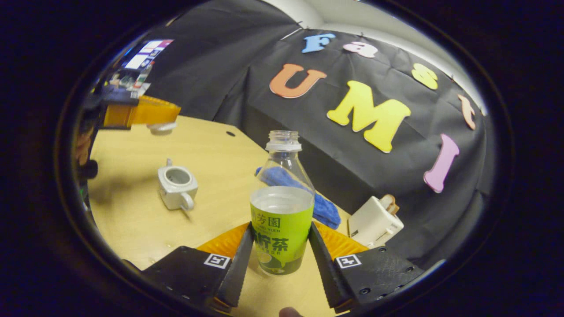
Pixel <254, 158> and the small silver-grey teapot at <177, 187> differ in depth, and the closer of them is the small silver-grey teapot at <177, 187>.
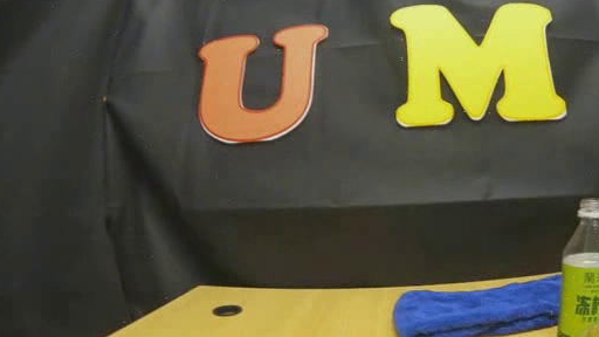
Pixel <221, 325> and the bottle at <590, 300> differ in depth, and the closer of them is the bottle at <590, 300>.
